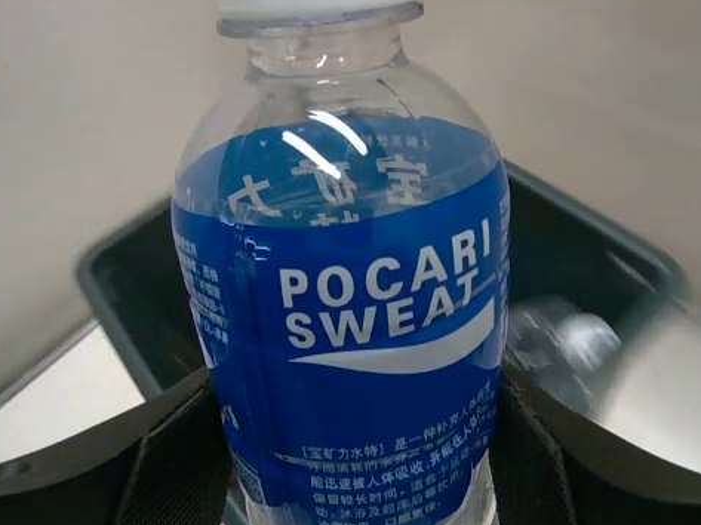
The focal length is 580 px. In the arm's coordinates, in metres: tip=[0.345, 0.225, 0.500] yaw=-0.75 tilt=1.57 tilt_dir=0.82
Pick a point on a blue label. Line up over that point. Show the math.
Blue label: at (353, 334)
Going straight down, the gripper lands at: (363, 367)
Error right in the picture ≈ 0.010 m
Error up in the picture ≈ -0.028 m, ignoring height (the point only appears above the landing spot because of the viewpoint)
Picture right, in the arm's axes = (cos(yaw), sin(yaw)) = (cos(-0.75), sin(-0.75)) = (0.732, -0.682)
Picture up, in the arm's axes = (-sin(yaw), cos(yaw)) = (0.682, 0.732)
Move = error right · picture right + error up · picture up = 0.010 · (0.732, -0.682) + (-0.028) · (0.682, 0.732) = (-0.012, -0.027) m
Target = tip + move = (0.345, 0.225) + (-0.012, -0.027) = (0.333, 0.198) m
Distance to move = √((-0.012)² + (-0.027)²) = 0.030 m
Lined up already (within 0.02 m)? 0.030 ≥ 0.02, so no
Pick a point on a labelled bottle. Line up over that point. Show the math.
Labelled bottle: at (340, 212)
Going straight down, the gripper lands at: (363, 367)
Error right in the picture ≈ 0.011 m, ignoring height (the point only appears left of the landing spot because of the viewpoint)
Error up in the picture ≈ -0.018 m, ignoring height (the point only appears above the landing spot because of the viewpoint)
Picture right, in the arm's axes = (cos(yaw), sin(yaw)) = (cos(-0.75), sin(-0.75)) = (0.732, -0.682)
Picture up, in the arm's axes = (-sin(yaw), cos(yaw)) = (0.682, 0.732)
Move = error right · picture right + error up · picture up = 0.011 · (0.732, -0.682) + (-0.018) · (0.682, 0.732) = (-0.004, -0.021) m
Target = tip + move = (0.345, 0.225) + (-0.004, -0.021) = (0.341, 0.204) m
Distance to move = √((-0.004)² + (-0.021)²) = 0.021 m
Lined up already (within 0.02 m)? 0.021 ≥ 0.02, so no
